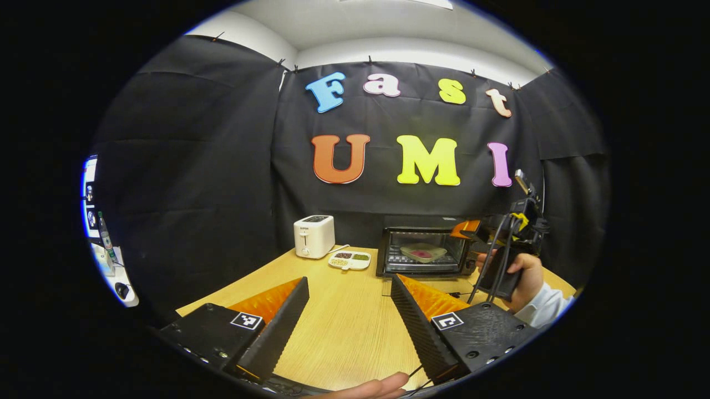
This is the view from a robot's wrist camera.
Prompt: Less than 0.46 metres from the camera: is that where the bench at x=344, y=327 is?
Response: yes

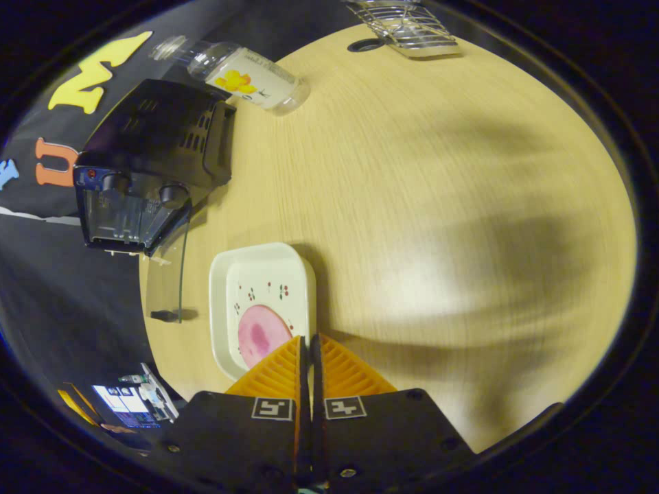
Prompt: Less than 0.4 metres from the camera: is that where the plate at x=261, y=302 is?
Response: yes

